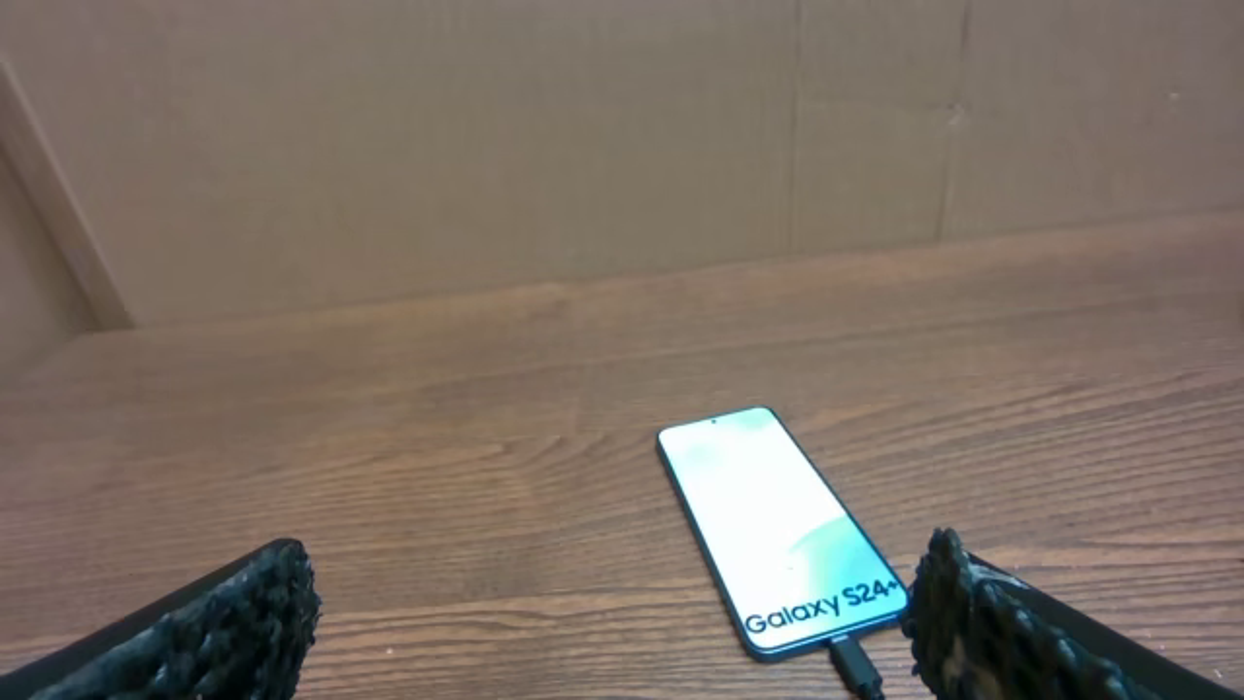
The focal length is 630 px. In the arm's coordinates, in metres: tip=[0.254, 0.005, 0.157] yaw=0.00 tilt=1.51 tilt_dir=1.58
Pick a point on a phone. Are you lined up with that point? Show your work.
Phone: at (782, 529)
Going straight down, the gripper lands: below the image
Gap right in the image: about 0.063 m
Gap up in the image: about 0.159 m
Image right, in the arm's axes = (cos(yaw), sin(yaw)) = (cos(0.00), sin(0.00)) = (1.000, 0.000)
Image up, in the arm's axes = (-sin(yaw), cos(yaw)) = (0.000, 1.000)
Move = gap right * image right + gap up * image up = 0.063 * (1.000, 0.000) + 0.159 * (0.000, 1.000) = (0.063, 0.159) m
Target = tip + move = (0.254, 0.005) + (0.063, 0.159) = (0.317, 0.164) m
Length of the move = sqrt(0.063^2 + 0.159^2) = 0.171 m
Lined up (within 0.02 m)? 0.171 >= 0.02, so no
